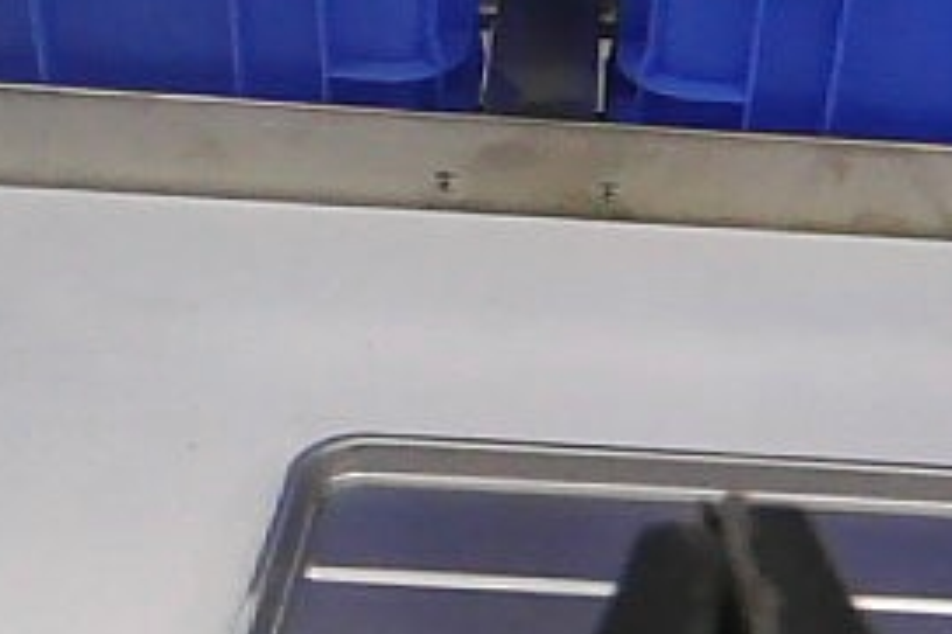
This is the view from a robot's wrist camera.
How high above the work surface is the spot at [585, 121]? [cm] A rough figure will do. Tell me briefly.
Its height is 3 centimeters.
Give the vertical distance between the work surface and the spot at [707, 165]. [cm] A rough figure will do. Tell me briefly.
It's 2 centimeters up.
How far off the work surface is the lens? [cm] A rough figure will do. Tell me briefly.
The camera is at 27 centimeters.
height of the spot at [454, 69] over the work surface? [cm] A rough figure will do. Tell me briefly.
Its height is 4 centimeters.
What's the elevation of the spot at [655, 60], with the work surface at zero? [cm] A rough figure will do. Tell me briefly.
It's 5 centimeters up.
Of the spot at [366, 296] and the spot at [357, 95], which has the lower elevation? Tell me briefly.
The spot at [366, 296] is lower.
